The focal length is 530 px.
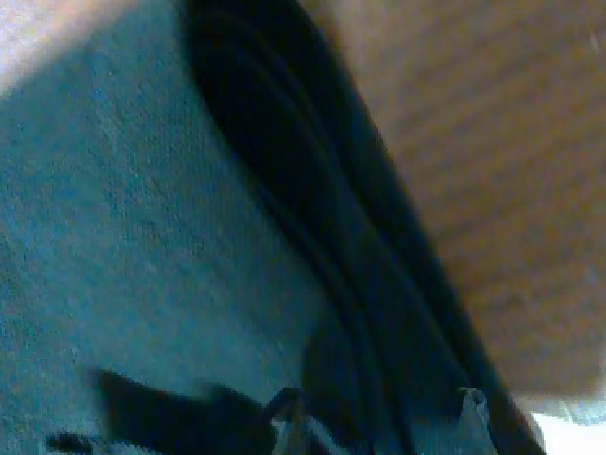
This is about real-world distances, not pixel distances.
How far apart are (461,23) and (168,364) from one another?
8.7cm

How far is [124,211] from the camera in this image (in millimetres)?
97

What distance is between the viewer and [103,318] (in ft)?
0.377

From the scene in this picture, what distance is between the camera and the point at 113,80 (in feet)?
0.293

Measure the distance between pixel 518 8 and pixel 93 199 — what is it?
78mm

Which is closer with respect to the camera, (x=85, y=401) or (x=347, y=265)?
(x=347, y=265)

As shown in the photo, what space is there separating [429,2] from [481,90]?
0.017m

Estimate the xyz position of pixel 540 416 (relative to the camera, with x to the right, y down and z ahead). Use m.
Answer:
(0.045, 0.036, 0.094)

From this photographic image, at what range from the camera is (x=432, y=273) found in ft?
0.312

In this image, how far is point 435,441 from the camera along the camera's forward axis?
9.6cm

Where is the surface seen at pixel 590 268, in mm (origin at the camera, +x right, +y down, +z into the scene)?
(49, 7, 84)

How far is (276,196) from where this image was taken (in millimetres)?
94

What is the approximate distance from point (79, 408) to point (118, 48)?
83 millimetres

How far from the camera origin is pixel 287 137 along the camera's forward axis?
0.307 ft

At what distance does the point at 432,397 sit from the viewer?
0.095m

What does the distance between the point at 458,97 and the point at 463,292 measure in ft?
0.116

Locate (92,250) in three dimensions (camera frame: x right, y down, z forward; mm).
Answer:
(-39, 4, 105)

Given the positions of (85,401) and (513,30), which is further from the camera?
(85,401)

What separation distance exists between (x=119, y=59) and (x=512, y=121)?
64mm

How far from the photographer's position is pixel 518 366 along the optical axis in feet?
0.306

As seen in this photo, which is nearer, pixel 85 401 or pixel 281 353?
pixel 281 353
